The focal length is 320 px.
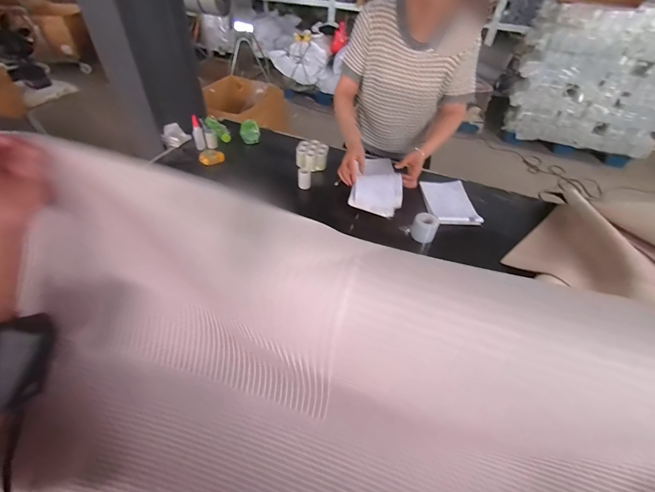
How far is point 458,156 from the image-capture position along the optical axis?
2.066 meters

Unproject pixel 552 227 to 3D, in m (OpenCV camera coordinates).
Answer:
(0.711, -0.059, 1.007)

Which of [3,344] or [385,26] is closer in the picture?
[3,344]

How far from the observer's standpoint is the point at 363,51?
1.079m

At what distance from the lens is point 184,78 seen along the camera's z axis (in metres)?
1.319

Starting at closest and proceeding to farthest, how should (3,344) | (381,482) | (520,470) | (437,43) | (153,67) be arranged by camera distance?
(3,344)
(520,470)
(381,482)
(437,43)
(153,67)

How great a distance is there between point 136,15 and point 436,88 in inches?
39.57

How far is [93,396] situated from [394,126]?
1214 mm

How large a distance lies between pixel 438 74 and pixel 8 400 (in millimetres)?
1257

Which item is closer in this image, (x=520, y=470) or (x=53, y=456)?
(x=520, y=470)

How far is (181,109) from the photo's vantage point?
137.5 cm

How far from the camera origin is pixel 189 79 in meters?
1.340

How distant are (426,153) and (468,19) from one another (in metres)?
0.401

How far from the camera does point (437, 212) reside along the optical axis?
1070 millimetres

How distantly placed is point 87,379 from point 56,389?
0.030m

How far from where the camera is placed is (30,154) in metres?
0.266

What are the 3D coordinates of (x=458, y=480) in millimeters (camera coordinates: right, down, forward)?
(114, 203, 276)

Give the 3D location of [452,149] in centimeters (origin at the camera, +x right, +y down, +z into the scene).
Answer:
(83.9, -64.3, 213.2)

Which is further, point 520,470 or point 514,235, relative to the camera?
point 514,235

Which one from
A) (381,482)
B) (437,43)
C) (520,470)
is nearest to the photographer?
(520,470)

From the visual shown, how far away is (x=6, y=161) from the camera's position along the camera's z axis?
0.258 metres

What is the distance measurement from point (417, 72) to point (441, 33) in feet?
0.513

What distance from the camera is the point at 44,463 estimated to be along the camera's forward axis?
1.035 ft
